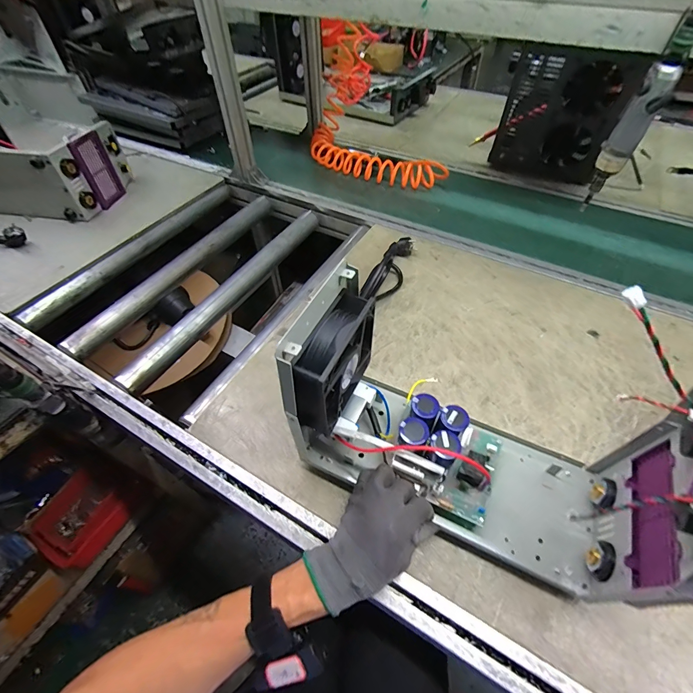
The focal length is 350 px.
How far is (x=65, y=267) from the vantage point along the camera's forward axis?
714 mm

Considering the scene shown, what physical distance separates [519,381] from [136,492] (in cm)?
86.9

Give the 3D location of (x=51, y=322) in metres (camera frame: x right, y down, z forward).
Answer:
(-0.594, -0.049, 0.708)

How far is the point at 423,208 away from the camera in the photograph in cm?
89.3

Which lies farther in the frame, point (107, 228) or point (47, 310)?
point (107, 228)

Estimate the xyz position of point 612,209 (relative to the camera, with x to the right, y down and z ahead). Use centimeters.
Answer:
(66.9, -34.4, 88.5)

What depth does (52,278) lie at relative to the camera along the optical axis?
27.66 inches

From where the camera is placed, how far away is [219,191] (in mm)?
978

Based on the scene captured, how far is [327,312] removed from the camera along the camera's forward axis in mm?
364

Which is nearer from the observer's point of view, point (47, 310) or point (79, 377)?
point (79, 377)

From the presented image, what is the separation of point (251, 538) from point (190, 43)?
1.755 meters

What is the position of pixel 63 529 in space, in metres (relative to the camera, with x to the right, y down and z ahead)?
(-0.592, 0.383, 0.735)

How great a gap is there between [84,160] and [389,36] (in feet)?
5.027

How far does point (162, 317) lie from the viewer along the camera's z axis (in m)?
0.949

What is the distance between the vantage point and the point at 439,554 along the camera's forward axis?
0.408 m

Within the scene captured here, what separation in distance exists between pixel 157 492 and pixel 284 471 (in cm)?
55.6

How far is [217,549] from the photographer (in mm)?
1165

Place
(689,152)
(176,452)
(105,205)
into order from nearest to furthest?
1. (176,452)
2. (105,205)
3. (689,152)

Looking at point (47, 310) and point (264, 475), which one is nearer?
point (264, 475)

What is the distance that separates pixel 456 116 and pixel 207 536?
1707 mm

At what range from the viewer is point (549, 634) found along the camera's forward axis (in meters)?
0.362

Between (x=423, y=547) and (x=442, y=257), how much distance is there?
0.558m

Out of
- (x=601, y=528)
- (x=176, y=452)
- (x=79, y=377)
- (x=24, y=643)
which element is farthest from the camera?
(x=24, y=643)
